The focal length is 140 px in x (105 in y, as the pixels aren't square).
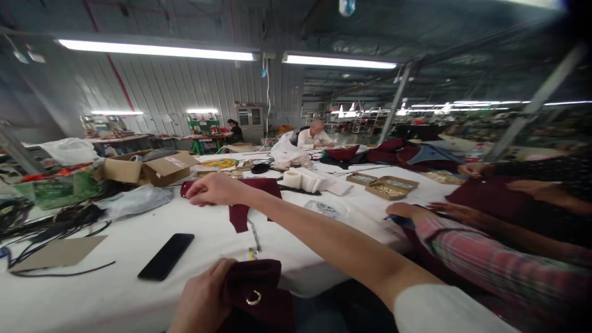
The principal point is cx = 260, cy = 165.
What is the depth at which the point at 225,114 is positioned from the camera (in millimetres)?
4349

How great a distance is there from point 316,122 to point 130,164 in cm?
197.1

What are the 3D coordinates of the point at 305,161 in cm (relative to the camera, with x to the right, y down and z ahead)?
(34.2, -4.2, 110.1)

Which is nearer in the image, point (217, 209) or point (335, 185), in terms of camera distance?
point (217, 209)

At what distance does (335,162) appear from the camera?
133.1 cm

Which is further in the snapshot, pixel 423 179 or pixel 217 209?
pixel 423 179

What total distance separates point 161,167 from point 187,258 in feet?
2.168

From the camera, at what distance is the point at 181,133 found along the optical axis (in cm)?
501.3

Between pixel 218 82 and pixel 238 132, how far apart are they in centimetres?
180.9

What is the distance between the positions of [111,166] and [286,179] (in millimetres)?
1077

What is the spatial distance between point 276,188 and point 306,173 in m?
0.255

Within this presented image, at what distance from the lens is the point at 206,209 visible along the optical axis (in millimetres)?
686

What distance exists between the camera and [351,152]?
133.6 centimetres

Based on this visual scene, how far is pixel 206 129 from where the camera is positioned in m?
4.038

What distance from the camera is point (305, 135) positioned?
2.116 m

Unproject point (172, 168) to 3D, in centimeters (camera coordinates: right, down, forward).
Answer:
(-54.3, 1.8, 87.1)

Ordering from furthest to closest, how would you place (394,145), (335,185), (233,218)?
(394,145) → (335,185) → (233,218)

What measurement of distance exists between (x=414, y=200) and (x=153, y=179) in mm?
1469

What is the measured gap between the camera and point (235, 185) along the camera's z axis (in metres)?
0.273

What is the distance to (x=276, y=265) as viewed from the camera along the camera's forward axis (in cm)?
33.1

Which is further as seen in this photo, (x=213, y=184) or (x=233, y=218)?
(x=233, y=218)

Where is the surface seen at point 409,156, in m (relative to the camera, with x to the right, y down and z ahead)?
(1.169, -0.102, 1.127)

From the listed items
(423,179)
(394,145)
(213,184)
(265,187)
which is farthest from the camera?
(394,145)
